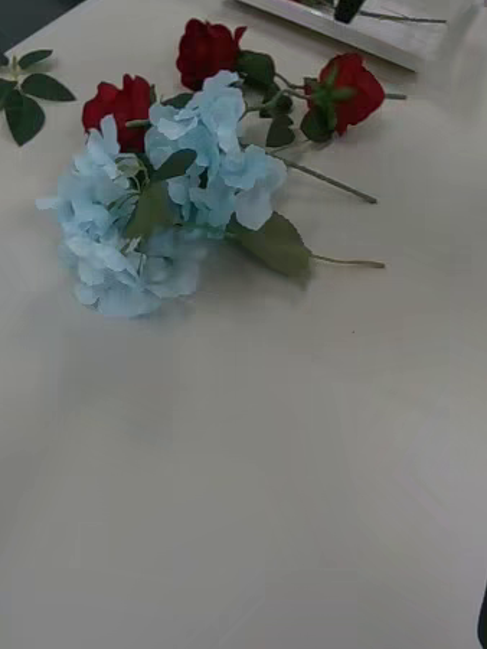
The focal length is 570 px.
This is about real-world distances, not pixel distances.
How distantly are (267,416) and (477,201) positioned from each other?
0.392 meters

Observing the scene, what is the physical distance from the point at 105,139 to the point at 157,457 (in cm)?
25.1

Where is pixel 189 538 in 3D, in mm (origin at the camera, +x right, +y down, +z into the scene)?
(-36, 140, 378)

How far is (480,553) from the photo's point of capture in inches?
16.30

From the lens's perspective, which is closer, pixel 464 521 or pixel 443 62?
pixel 464 521

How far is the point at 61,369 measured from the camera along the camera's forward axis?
0.426m

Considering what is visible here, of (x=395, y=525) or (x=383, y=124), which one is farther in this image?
(x=383, y=124)

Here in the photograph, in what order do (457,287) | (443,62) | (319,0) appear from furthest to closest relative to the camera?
(319,0), (443,62), (457,287)

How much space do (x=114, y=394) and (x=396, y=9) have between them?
0.803 meters

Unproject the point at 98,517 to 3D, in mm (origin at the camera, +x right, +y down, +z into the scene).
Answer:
(-94, 125, 374)

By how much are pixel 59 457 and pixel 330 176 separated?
0.411 meters

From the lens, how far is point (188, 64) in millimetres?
629

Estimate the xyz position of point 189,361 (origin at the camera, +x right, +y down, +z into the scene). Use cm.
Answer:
(-4.3, 2.9, 45.2)

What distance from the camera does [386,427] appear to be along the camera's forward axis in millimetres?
456

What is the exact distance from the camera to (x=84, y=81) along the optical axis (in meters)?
0.627

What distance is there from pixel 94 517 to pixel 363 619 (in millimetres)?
186

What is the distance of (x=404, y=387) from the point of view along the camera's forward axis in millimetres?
481

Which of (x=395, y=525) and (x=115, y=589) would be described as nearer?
(x=115, y=589)

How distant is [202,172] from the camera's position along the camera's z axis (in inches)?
19.00

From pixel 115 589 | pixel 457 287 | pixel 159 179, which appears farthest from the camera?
pixel 457 287

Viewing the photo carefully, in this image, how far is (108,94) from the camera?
527 mm

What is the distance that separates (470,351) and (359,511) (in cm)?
19.7

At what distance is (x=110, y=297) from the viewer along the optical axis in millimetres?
448
